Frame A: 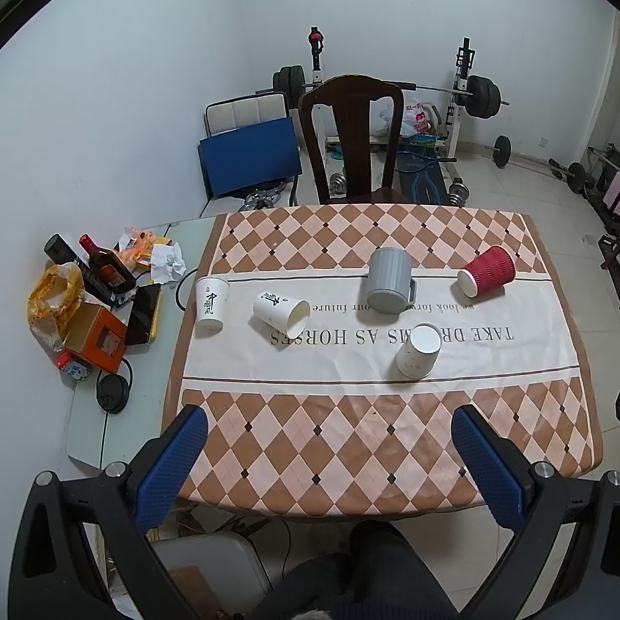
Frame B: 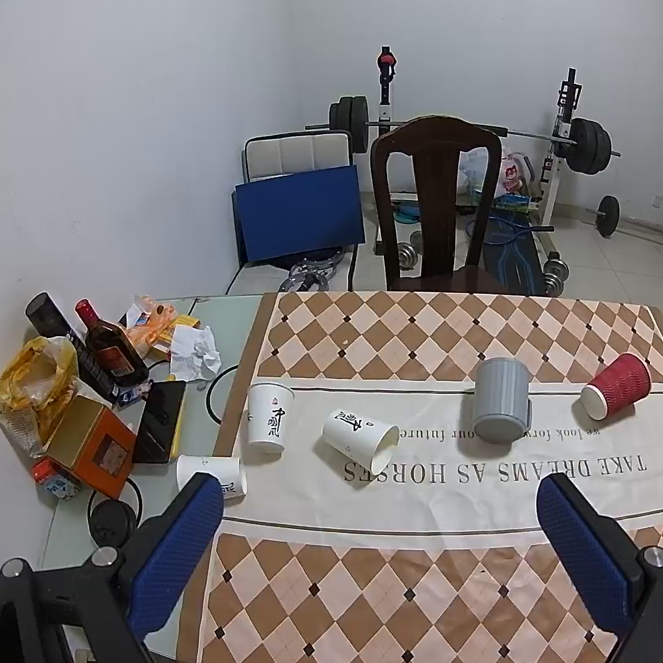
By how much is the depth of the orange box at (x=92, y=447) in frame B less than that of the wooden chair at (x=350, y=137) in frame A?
57.6 centimetres.
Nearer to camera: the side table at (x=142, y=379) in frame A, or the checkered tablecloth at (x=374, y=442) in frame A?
The checkered tablecloth.
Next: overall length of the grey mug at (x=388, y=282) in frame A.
12.4 centimetres.
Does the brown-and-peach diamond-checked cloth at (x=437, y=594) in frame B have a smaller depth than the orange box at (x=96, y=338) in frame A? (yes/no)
Yes.
